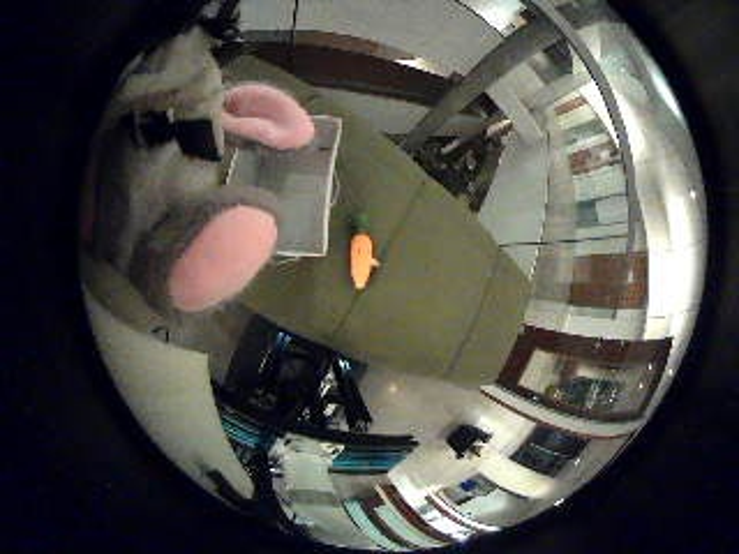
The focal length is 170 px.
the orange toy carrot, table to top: 6.4 cm
